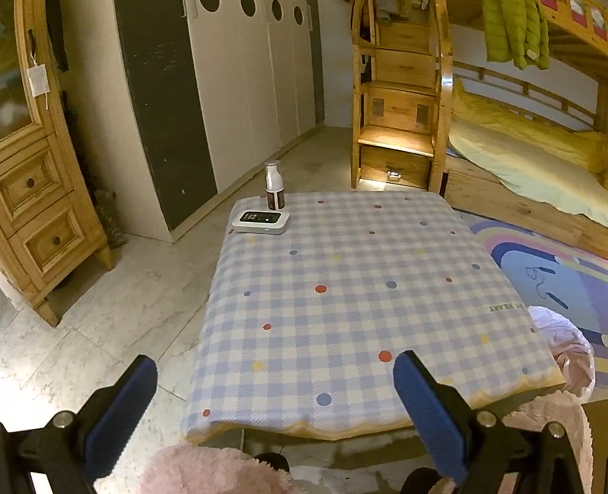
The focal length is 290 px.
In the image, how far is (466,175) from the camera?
1.298 m

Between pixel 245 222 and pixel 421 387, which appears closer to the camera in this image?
pixel 421 387

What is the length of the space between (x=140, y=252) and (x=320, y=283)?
1.104m

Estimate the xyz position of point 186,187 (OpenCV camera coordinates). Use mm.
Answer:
(-521, -280, 1234)

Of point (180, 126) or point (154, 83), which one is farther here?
point (180, 126)

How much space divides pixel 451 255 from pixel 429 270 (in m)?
0.065

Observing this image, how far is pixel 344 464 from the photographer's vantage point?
1.720 ft

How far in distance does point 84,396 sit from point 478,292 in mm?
1020

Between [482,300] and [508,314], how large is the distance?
0.046 metres

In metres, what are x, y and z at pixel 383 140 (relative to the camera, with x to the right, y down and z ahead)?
(0.428, -0.572, 1.462)

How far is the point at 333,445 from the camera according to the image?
56.5 cm

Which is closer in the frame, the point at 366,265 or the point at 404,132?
the point at 366,265

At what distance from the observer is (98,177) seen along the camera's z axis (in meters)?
1.123

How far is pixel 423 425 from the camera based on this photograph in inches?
3.06

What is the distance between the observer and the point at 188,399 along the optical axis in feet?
0.889

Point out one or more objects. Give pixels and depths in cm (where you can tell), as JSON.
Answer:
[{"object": "pink-lined trash bag", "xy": [566, 347]}, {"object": "wooden cabinet", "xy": [14, 147]}, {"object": "blue-and-cream checked cloth", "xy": [347, 299], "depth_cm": 37.0}, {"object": "white cap", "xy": [273, 186], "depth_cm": 53.6}]

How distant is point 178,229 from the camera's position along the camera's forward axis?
1247 millimetres

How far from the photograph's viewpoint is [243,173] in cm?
167.0
